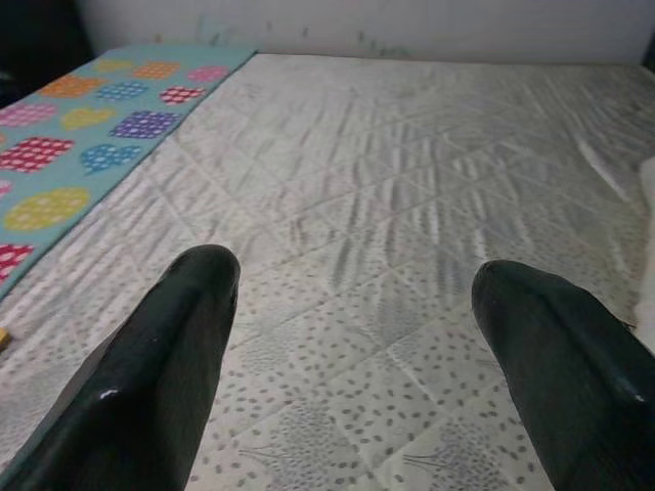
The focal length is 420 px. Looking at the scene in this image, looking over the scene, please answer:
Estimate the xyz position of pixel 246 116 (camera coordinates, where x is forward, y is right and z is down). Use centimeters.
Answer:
(100.7, -21.0, -31.4)

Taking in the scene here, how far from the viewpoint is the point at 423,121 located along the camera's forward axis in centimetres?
98.3

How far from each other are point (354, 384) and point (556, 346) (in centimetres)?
41.4

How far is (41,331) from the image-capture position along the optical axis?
0.524m

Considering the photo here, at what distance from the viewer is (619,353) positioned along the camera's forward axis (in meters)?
0.062

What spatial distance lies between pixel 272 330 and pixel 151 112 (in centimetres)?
77.8

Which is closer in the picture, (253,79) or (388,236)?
(388,236)

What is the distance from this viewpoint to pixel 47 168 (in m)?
0.838

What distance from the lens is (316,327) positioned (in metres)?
0.519

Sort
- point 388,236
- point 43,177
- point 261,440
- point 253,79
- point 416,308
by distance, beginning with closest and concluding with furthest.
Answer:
point 261,440 → point 416,308 → point 388,236 → point 43,177 → point 253,79

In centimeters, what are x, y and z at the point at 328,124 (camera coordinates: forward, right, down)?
(96.5, -1.1, -28.1)

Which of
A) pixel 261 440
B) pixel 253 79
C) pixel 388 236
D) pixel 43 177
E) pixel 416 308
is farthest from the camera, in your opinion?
pixel 253 79

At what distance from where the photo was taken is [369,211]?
27.77 inches

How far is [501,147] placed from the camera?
882 millimetres

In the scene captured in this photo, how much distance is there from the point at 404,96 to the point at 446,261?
639 mm

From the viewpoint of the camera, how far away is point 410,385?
458mm

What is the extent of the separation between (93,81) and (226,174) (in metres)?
0.695

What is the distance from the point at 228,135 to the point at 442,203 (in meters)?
0.502

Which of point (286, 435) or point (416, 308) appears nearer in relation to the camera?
point (286, 435)

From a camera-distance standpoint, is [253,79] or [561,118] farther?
[253,79]

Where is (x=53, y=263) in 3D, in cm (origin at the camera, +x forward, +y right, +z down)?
(62.3, -42.1, 2.8)

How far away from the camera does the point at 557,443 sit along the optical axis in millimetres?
72

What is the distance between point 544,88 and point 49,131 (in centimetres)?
126.5
